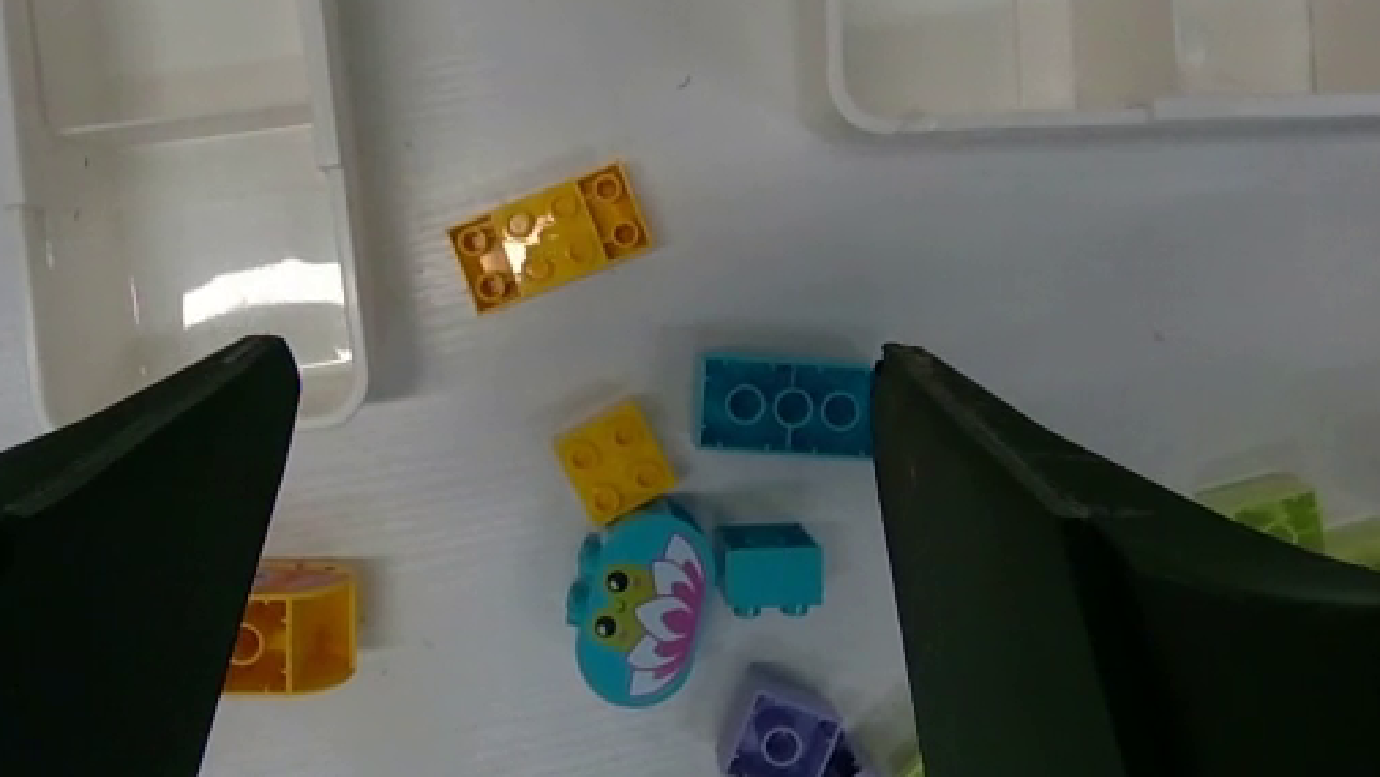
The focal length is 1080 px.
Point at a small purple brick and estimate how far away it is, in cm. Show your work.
Location: (781, 740)
Opposite edges: (728, 714), (830, 760)
Size in the image = √((830 − 728)² + (760 − 714)²) = 112 px
Actual size ≈ 3.6 cm
Distance from the camera = focal length × actual size / size in the image = 1080 × 3.6 / 112 = 34.7 cm
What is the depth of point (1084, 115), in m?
0.291
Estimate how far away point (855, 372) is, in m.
0.359
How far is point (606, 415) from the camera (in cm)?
35.6
